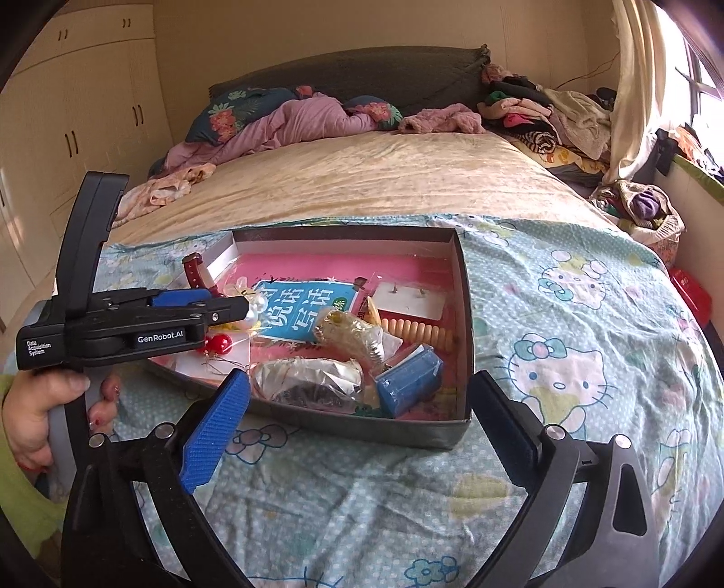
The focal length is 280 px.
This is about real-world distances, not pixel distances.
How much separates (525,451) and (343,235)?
296mm

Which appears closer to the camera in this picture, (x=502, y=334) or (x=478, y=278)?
(x=502, y=334)

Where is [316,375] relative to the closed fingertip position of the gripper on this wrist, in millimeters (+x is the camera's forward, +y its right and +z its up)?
(34, -27, -11)

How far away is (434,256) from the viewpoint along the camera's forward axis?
11.99 inches

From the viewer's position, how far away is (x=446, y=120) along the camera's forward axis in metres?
1.115

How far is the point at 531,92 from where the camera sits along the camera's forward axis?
1.048m

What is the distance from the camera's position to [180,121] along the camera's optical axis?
1891 millimetres

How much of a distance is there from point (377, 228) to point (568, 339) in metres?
0.231

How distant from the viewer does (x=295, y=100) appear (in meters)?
1.182

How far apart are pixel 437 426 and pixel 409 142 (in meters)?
1.054

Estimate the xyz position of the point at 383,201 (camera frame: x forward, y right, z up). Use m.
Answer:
(0.469, 0.042, 0.168)

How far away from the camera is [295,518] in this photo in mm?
124

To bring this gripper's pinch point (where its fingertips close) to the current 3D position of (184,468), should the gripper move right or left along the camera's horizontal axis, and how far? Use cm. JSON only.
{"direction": "left", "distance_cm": 5.0}

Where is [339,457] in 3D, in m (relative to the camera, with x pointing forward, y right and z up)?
(0.152, -0.012, -0.100)

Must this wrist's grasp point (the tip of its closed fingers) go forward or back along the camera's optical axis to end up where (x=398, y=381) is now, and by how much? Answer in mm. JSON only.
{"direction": "forward", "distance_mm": 24}

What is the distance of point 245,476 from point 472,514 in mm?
140

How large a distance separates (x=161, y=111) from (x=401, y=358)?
3137 millimetres

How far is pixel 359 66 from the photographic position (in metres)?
1.377

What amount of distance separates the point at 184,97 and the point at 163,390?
289.3 centimetres

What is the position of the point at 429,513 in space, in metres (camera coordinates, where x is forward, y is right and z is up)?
(0.117, 0.039, -0.121)

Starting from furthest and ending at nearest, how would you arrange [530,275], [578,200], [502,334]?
[578,200] → [530,275] → [502,334]

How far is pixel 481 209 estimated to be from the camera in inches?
16.26

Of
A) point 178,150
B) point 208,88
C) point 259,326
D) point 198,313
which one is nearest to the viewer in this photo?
point 198,313

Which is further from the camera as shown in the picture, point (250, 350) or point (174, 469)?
point (250, 350)

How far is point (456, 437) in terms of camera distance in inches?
5.28

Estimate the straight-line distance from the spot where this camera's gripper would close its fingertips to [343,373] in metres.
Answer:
0.040

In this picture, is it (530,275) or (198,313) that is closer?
(198,313)
